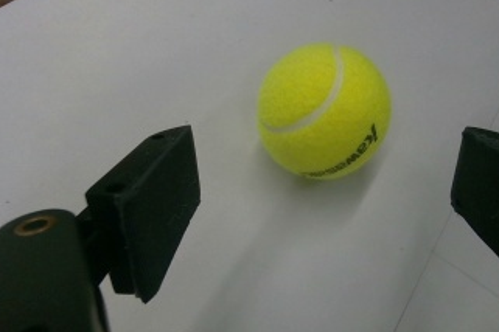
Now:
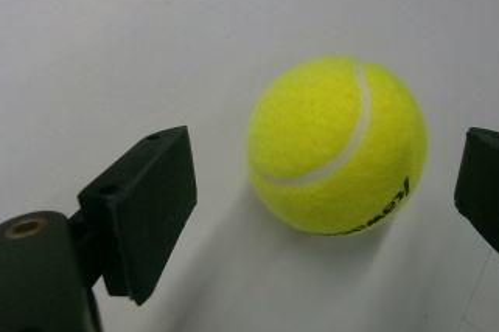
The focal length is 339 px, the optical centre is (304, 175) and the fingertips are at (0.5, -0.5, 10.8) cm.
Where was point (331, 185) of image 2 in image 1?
[317, 127]
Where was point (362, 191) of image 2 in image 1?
[339, 131]
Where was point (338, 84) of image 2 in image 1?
[320, 58]
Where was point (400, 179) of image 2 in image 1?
[367, 124]
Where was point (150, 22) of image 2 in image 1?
[178, 32]
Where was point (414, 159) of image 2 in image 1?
[378, 110]
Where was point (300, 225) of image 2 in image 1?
[297, 165]
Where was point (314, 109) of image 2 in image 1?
[304, 75]
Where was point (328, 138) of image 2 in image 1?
[314, 93]
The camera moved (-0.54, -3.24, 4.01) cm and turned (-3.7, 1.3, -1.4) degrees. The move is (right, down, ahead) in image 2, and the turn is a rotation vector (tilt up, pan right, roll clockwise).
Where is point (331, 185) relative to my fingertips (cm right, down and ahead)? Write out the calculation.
Match in image 1: (317, 127)
Lens distortion: small
Corrected for the turn = (317, 127) rotated by (3.7, -1.3, 1.4) degrees = (311, 105)
Parallax in y = 105 - 185 = -80 px
Pixels from centre = 105 - 175 = -70 px
Depth = (focal length · move down - pixels from centre · move ahead) / parallax = (339 · (-3.24) - (-70) · 4.01) / (-80) = (-1098.36 - (-280.7)) / (-80) = -817.66 / (-80) = 10.2 cm
Right of the camera = (x - centre x) · depth / focal length = (331 - 304) · 10.2 / 339 = 0.8 cm
Down from the camera = (y - centre y) · depth / focal length = (185 - 175) · 10.2 / 339 = 0.3 cm
Offset = (right, down, depth) - fingertips = (0.8, 0.3, 10.2) - (0.5, -0.5, 10.8) = (0.3, 0.8, -0.6) cm
If I closed now, would that point be between the fingertips? yes
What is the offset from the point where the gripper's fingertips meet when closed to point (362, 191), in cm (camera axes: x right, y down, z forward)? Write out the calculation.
Match in image 1: (339, 131)
Lens distortion: small
Corrected for the turn = (339, 131) rotated by (3.7, -1.3, 1.4) degrees = (333, 109)
Parallax in y = 109 - 191 = -82 px
Pixels from centre = 109 - 175 = -66 px
Depth = (focal length · move down - pixels from centre · move ahead) / parallax = (339 · (-3.24) - (-66) · 4.01) / (-82) = (-1098.36 - (-264.66)) / (-82) = -833.7 / (-82) = 10.2 cm
Right of the camera = (x - centre x) · depth / focal length = (362 - 304) · 10.2 / 339 = 1.7 cm
Down from the camera = (y - centre y) · depth / focal length = (191 - 175) · 10.2 / 339 = 0.5 cm
Offset = (right, down, depth) - fingertips = (1.7, 0.5, 10.2) - (0.5, -0.5, 10.8) = (1.2, 1.0, -0.6) cm
If I closed now, would that point be between the fingertips? yes
